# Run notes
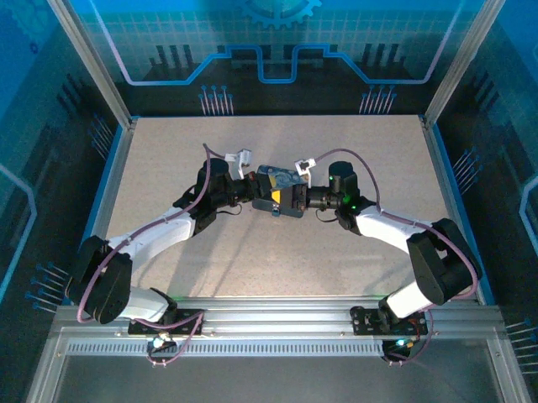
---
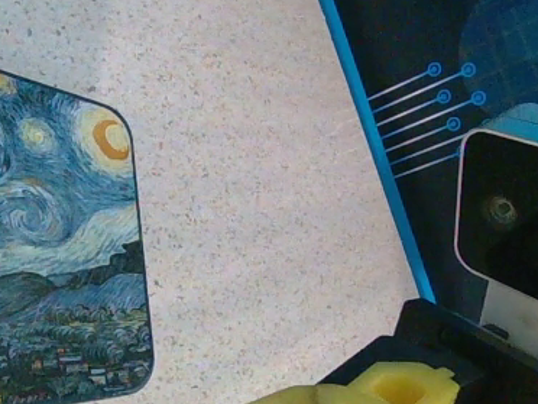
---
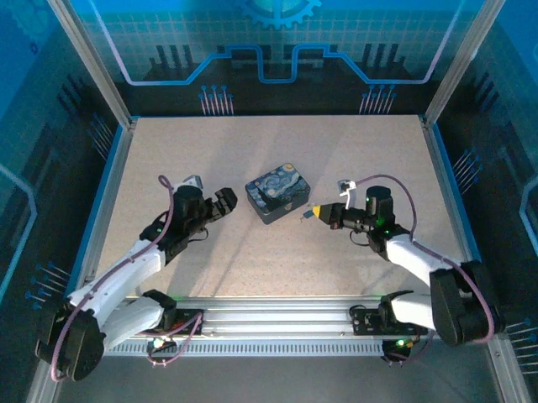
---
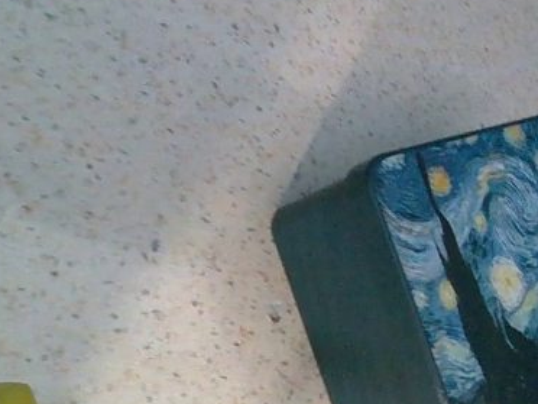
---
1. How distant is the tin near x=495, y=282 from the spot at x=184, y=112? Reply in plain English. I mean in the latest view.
Straight line: 6.2 inches.
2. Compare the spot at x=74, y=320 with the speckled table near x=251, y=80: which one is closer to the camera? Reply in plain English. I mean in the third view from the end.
It's the spot at x=74, y=320.
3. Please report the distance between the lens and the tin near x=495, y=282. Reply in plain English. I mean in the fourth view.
It's 9.2 inches away.
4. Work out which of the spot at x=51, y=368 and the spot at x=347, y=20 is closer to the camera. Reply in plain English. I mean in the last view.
Closer: the spot at x=51, y=368
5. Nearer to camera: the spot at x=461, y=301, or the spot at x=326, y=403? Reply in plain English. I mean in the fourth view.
The spot at x=461, y=301 sits closer.
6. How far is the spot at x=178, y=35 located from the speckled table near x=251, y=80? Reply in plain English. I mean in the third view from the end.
About 3.4 inches apart.
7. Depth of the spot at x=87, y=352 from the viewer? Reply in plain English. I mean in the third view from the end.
I'd say 8.6 inches.
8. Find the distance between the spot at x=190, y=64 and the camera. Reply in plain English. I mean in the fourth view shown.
The camera is 10.8 inches from the spot at x=190, y=64.
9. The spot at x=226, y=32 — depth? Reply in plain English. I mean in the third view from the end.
I'd estimate 20.2 inches.
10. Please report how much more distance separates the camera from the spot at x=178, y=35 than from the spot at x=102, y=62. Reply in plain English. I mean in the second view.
It's 3.0 inches deeper.
